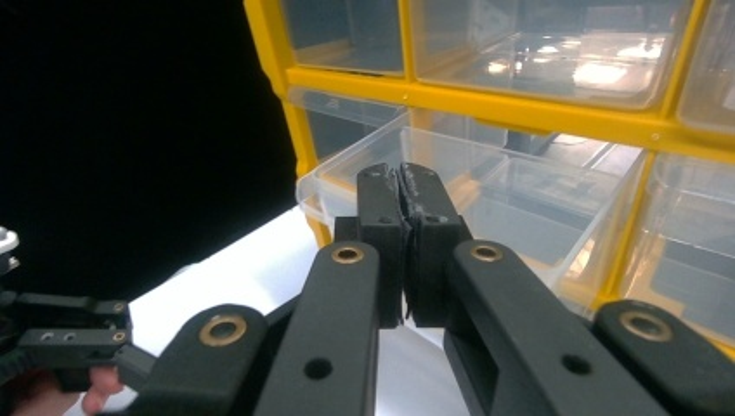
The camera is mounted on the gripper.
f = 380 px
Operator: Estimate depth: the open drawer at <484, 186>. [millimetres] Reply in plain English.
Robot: Maybe 204 mm.
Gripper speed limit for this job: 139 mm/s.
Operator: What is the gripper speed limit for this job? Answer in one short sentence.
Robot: The gripper speed limit is 139 mm/s.
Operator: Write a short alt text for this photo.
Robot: Black gripper in front of a yellow-framed drawer cabinet
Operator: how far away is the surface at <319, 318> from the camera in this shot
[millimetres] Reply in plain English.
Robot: The depth is 58 mm.
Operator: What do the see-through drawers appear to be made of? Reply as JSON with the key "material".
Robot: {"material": "clear plastic"}
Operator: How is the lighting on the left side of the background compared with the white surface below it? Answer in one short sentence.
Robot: The left background is almost completely black, while the white surface is brightly lit.
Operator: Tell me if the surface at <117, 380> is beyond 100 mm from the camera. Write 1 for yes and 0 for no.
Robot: 1
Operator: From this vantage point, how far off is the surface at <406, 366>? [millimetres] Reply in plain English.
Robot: It's roughly 309 mm from the lens.
